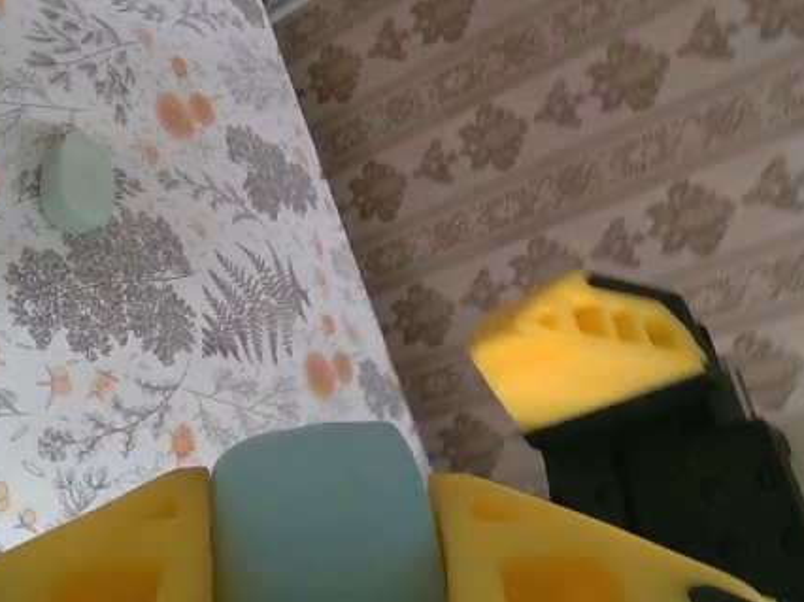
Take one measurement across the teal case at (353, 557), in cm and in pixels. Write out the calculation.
Real size ~ 2.3 cm
Opposite edges: (214, 557), (440, 557)
Size in pixels = 440 - 214 = 226 px
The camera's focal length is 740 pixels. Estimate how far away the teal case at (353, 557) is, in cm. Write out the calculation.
Depth = focal length * real size / size in pixels = 740 * 2.3 / 226 = 7.5 cm
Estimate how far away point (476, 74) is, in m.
0.74
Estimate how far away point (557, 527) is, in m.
0.07
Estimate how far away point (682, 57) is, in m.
0.65
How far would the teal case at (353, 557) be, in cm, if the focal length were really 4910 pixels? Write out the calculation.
Depth = focal length * real size / size in pixels = 4910 * 2.3 / 226 = 50.0 cm
